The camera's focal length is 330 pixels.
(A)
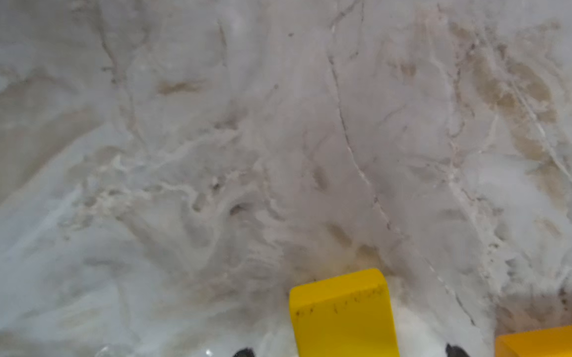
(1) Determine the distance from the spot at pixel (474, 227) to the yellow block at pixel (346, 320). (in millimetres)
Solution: 55 mm
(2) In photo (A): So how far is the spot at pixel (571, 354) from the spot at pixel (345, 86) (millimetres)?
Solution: 114 mm
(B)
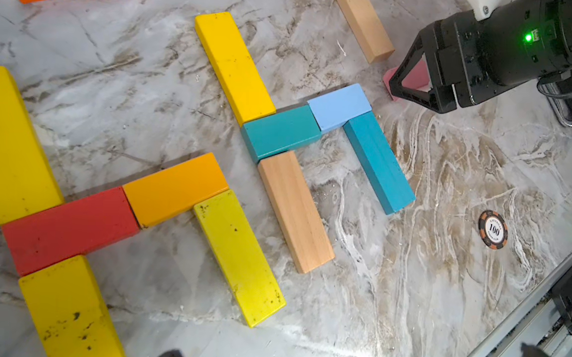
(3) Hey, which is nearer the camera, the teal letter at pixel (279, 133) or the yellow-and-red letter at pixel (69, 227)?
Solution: the yellow-and-red letter
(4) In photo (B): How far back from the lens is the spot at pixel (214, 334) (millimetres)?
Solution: 244 mm
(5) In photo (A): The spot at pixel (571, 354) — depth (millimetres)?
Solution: 96 mm
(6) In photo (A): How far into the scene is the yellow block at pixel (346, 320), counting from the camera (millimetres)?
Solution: 99 mm
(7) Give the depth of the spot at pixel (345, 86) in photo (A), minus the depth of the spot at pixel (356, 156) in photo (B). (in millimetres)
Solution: -200 mm
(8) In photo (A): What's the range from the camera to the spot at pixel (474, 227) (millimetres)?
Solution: 109 mm
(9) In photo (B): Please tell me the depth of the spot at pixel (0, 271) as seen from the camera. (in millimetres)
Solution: 228 mm
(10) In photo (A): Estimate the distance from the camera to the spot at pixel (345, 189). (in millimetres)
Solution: 111 mm
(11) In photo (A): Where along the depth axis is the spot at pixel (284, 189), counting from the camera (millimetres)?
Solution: 112 mm
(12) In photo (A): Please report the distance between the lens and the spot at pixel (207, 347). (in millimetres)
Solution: 117 mm
